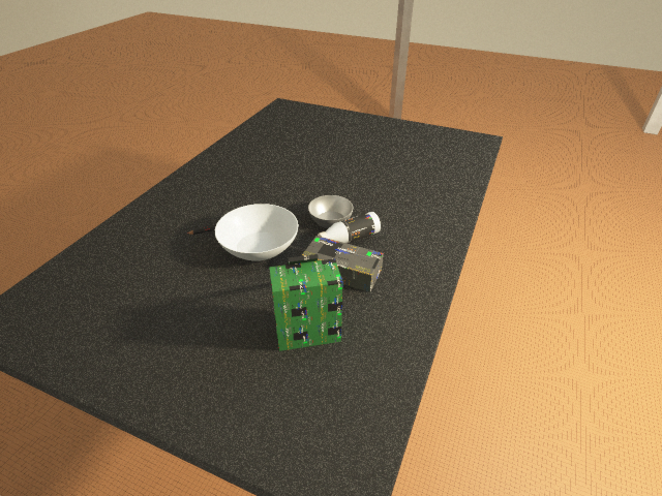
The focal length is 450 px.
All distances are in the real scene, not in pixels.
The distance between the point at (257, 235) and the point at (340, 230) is 203 millimeters.
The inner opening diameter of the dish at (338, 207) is 105 millimeters.
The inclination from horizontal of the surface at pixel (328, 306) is 90°.
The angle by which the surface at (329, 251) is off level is 0°.
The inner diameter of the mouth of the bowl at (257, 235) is 178 millimeters.
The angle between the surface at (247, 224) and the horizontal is 47°.
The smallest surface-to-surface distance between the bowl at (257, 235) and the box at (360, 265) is 37 millimeters.
